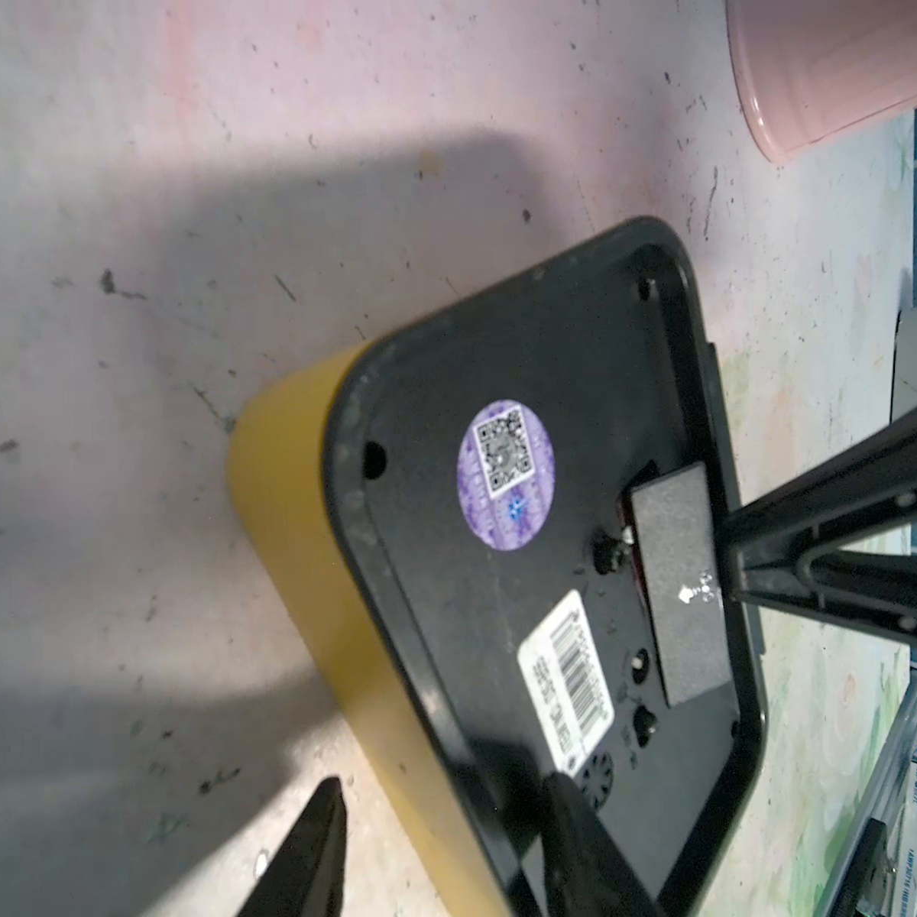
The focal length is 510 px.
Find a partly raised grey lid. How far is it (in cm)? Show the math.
Position in the image: (674, 586)
Edges: (666, 474), (695, 697)
Size in the image = √((695 − 666)² + (697 − 474)²) = 225 px
Physical size ≈ 5.2 cm
Depth = focal length × physical size ÷ size in the image = 510 × 5.2 ÷ 225 = 11.8 cm
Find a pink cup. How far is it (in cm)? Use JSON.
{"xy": [877, 71], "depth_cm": 18.5}
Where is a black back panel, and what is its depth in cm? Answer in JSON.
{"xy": [481, 516], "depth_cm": 8.4}
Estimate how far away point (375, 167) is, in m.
0.103
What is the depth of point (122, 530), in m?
0.079
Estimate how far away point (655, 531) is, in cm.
11.4
